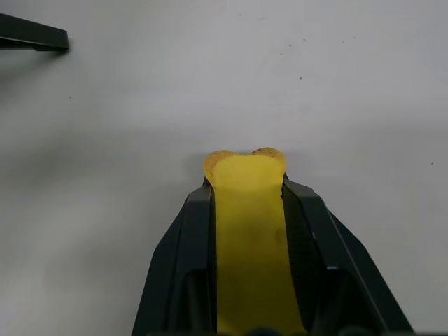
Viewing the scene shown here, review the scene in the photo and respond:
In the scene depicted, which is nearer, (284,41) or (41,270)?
(41,270)

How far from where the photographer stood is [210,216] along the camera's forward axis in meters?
0.077

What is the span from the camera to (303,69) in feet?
0.454

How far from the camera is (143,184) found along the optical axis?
0.116m

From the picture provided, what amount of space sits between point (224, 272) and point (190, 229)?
2.2cm

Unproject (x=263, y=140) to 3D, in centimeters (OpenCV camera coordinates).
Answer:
(1.9, -1.2, 12.3)

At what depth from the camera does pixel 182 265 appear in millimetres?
62

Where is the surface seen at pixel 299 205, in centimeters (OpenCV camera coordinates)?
(2.2, 1.1, 7.8)

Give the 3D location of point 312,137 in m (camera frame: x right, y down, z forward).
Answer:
(0.041, -0.014, 0.123)

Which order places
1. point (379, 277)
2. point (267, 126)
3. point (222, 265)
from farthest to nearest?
1. point (267, 126)
2. point (222, 265)
3. point (379, 277)

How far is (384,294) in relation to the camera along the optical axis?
58 millimetres

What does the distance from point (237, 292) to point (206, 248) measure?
0.98 inches

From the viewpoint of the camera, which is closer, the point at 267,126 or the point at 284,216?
the point at 284,216

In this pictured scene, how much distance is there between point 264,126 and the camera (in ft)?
0.414

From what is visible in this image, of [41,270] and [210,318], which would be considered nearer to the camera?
[210,318]

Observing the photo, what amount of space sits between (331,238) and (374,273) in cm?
1.2

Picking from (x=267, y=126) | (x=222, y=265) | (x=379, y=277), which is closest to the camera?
(x=379, y=277)

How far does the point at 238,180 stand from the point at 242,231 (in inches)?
0.71

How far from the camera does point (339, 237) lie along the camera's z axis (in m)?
0.067

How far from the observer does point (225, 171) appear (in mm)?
99

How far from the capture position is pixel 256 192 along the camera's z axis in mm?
95
